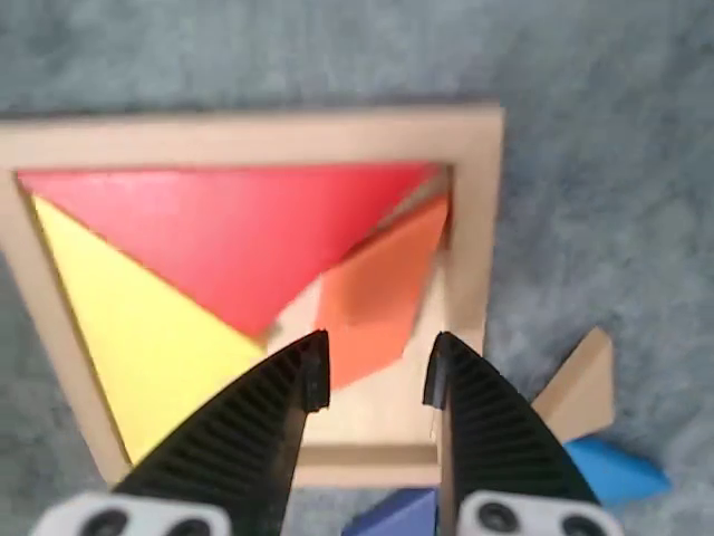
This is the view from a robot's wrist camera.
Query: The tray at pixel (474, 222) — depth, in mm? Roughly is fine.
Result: Its depth is about 125 millimeters.
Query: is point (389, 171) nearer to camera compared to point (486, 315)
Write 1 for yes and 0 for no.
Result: 1
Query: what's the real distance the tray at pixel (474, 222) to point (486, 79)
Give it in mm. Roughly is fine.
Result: It's about 33 millimeters.
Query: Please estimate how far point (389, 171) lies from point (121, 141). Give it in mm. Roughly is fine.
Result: approx 62 millimeters
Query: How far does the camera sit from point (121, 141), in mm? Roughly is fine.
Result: I'd estimate 116 millimeters.
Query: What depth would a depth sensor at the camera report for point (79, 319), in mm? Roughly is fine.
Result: Its depth is about 144 millimeters.
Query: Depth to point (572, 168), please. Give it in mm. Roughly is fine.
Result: Point (572, 168) sits about 121 millimeters away.
